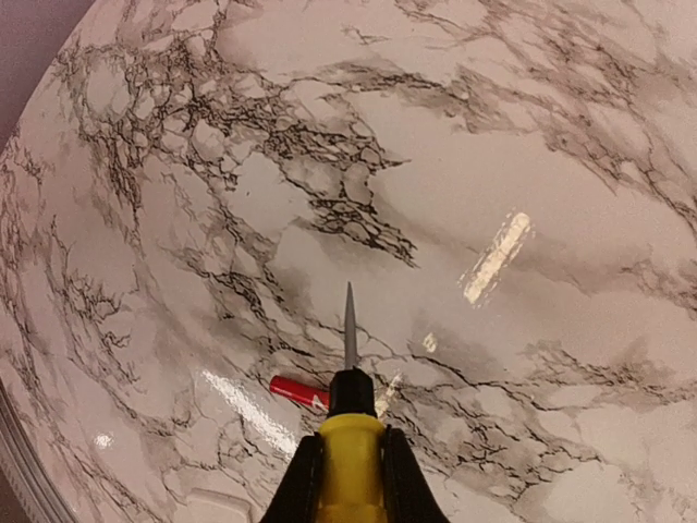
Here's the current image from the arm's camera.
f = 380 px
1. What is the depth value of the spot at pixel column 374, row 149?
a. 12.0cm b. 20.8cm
b.
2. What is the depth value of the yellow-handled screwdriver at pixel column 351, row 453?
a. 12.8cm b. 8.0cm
b.
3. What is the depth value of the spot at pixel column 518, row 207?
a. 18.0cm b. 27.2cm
a.
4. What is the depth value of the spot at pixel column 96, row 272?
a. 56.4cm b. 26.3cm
b.
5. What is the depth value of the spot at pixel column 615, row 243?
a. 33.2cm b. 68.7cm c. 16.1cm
c.
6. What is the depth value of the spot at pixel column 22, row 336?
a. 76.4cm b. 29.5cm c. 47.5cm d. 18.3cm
b.
